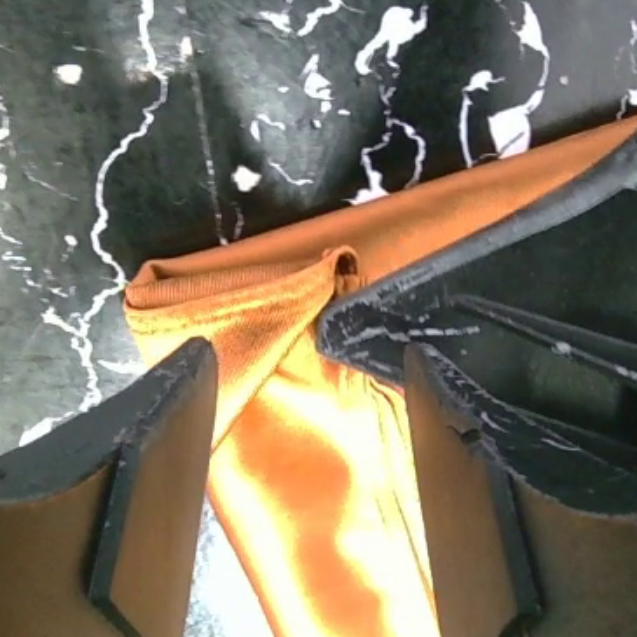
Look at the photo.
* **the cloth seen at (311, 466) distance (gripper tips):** 6 cm
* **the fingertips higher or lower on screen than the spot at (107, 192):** lower
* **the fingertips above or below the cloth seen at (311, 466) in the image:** above
